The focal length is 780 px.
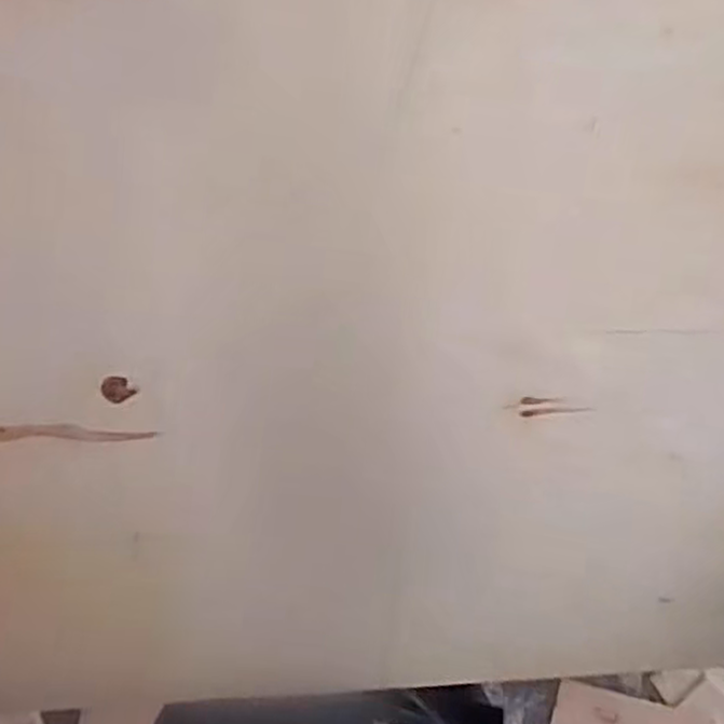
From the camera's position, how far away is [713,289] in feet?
1.620

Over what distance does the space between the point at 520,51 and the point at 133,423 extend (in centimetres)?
33.7

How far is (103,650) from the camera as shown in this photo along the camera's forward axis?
564mm

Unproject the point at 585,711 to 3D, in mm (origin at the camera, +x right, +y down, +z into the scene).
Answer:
(412, 636, 1451)

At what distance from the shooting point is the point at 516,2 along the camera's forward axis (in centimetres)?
47.8

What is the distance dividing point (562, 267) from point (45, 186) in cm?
33.0

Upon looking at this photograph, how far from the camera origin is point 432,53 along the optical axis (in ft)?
1.563

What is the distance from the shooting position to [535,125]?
48.7 cm

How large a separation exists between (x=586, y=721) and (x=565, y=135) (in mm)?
1280

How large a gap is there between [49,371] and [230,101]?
19.9 centimetres

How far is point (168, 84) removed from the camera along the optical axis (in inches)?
18.67

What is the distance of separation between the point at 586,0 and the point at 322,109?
0.603 ft

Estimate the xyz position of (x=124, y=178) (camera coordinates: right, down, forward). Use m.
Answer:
(-0.145, -0.114, 0.483)

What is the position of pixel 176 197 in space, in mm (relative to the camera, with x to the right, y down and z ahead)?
(-114, -103, 485)

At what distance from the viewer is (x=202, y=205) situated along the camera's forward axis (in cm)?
48.6

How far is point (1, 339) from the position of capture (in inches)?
19.17

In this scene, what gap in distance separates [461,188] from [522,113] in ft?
0.201

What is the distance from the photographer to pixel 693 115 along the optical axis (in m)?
0.478
